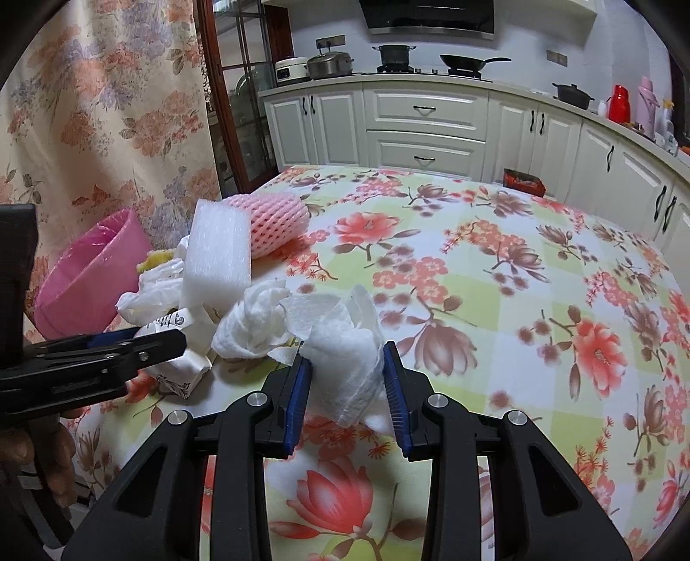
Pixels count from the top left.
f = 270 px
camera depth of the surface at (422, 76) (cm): 108
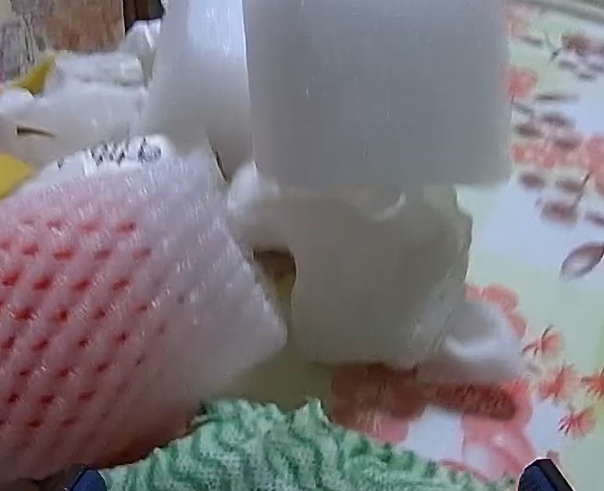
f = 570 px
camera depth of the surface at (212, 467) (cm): 12
